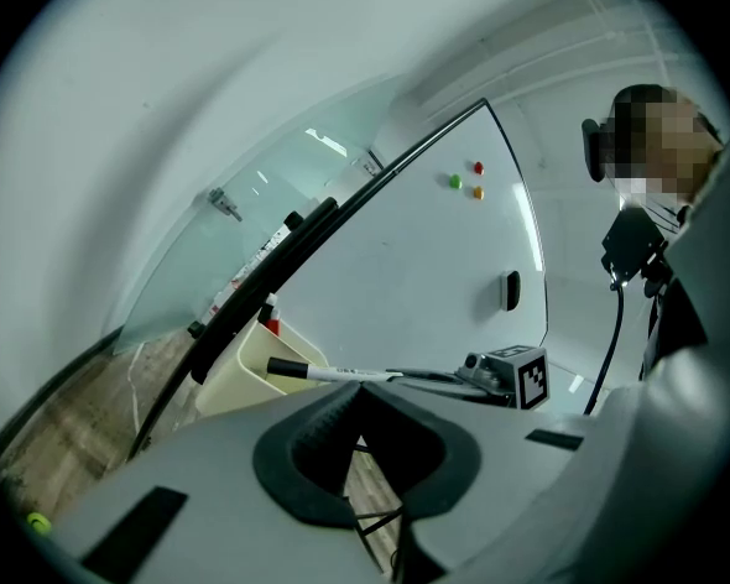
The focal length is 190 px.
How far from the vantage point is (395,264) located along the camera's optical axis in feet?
0.979

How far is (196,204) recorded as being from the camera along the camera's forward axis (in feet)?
1.830

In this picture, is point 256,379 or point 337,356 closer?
point 256,379

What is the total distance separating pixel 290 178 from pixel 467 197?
3.547 feet

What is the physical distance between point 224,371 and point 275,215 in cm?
137.2

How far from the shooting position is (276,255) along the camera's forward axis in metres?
0.212

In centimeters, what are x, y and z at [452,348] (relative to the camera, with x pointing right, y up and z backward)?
(20.5, -13.3, -41.1)

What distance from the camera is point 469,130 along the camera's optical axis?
0.311 metres

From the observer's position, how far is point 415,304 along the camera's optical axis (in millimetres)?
333

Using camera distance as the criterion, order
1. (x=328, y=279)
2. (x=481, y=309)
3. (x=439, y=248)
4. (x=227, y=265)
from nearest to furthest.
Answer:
1. (x=328, y=279)
2. (x=439, y=248)
3. (x=481, y=309)
4. (x=227, y=265)

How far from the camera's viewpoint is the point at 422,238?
310 mm

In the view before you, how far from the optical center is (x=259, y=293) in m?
0.217

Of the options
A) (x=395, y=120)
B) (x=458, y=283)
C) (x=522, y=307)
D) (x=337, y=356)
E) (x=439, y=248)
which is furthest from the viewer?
(x=395, y=120)

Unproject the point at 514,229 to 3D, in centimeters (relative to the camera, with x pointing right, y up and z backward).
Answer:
(42.4, 17.4, -43.9)

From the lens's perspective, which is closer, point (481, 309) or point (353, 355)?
point (353, 355)

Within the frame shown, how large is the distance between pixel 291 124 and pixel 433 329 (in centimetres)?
100.4

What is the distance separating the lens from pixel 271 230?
1375 mm

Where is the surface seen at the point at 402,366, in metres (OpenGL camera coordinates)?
(0.076, -0.149, -0.356)

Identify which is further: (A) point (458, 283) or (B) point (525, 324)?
(B) point (525, 324)

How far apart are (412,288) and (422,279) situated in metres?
0.027

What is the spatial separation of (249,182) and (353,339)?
3.015ft

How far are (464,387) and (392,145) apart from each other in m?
2.146

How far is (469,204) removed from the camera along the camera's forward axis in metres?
0.344
